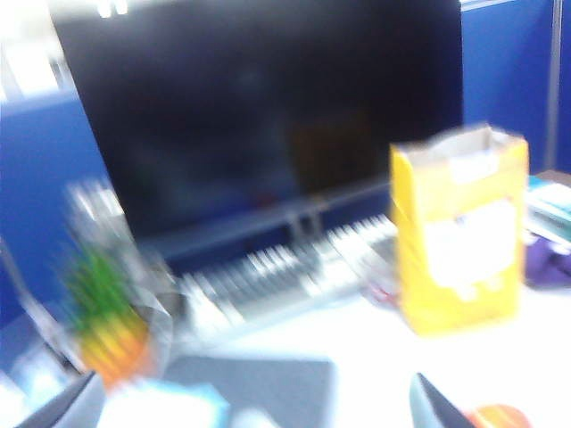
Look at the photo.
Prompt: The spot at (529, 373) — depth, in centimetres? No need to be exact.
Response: 51 centimetres, roughly.

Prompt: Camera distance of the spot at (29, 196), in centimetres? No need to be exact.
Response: The camera is 70 centimetres from the spot at (29, 196).

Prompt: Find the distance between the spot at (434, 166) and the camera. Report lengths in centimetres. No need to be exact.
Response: Looks like 47 centimetres.

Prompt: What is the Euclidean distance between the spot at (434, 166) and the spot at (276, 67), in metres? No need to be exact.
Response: It's about 0.28 metres.

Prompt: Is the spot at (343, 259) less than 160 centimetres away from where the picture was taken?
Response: Yep.

